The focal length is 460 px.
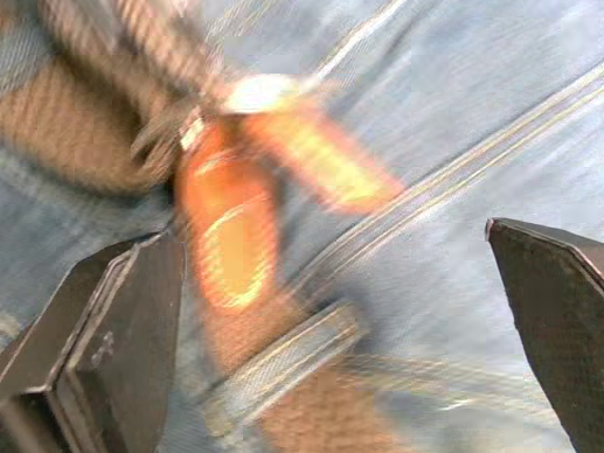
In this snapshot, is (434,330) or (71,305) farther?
(434,330)

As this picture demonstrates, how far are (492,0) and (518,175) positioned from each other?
82mm

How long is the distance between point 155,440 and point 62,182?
0.286 feet

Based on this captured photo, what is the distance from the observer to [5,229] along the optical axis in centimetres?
13.3

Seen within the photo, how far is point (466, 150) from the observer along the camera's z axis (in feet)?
0.564

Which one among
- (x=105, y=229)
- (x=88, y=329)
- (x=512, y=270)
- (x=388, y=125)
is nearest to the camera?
(x=88, y=329)

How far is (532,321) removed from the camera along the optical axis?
0.089 m

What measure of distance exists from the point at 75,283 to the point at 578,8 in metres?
0.234

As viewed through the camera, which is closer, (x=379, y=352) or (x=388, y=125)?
(x=379, y=352)

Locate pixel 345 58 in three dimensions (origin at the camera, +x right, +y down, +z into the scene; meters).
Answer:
(0.016, -0.063, 0.174)

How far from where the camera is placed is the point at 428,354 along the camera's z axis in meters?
0.139

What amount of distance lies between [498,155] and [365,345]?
0.091 metres

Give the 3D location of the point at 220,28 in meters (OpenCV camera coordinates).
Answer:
(-0.030, -0.072, 0.166)

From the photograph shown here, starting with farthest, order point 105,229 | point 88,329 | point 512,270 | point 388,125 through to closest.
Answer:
1. point 388,125
2. point 105,229
3. point 512,270
4. point 88,329

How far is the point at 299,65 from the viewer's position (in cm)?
16.9

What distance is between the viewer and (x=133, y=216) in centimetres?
13.4

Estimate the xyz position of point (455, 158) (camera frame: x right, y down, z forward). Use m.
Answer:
(0.056, -0.025, 0.169)

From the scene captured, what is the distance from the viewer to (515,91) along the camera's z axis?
0.609ft

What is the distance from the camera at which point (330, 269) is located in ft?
0.462

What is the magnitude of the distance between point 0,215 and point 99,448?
9.9 centimetres

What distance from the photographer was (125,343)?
67 mm

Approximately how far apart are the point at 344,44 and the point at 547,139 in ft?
0.290

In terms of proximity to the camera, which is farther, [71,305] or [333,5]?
[333,5]
